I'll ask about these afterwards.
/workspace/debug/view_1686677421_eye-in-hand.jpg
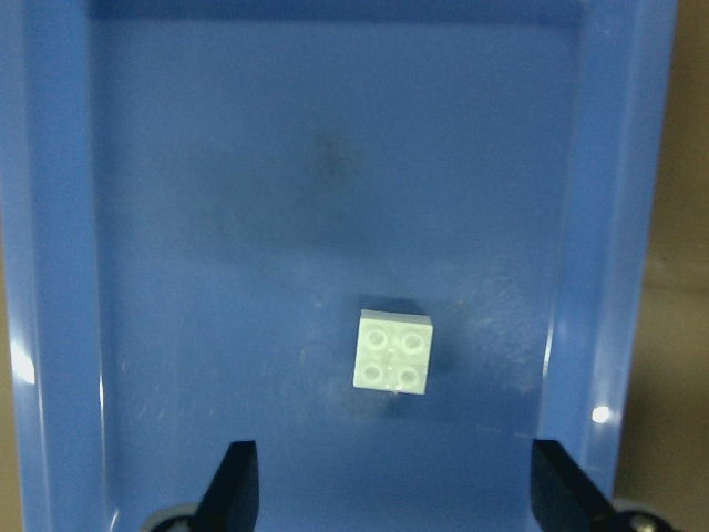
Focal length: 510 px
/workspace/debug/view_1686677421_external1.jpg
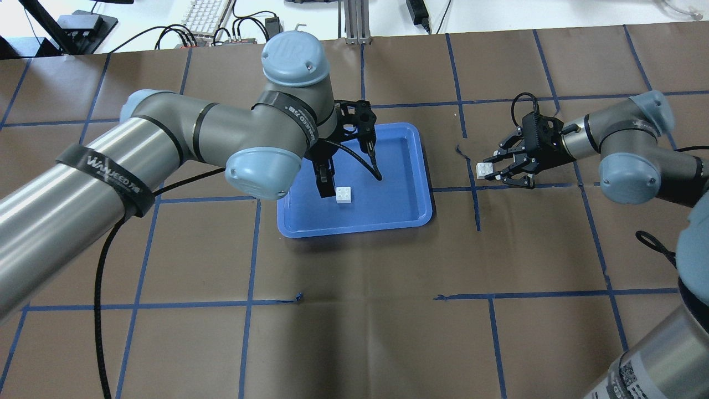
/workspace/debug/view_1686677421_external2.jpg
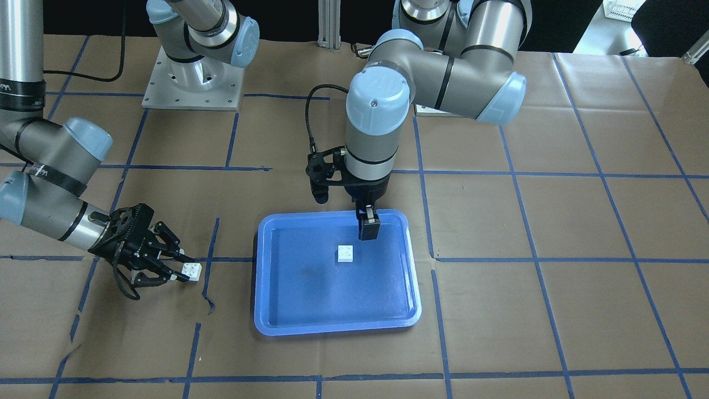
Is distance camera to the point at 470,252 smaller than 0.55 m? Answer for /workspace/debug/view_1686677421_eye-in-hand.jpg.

yep

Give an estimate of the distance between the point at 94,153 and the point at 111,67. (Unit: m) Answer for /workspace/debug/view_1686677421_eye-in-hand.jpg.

0.044 m

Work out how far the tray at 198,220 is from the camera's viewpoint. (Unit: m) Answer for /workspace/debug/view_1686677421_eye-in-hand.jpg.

0.271 m

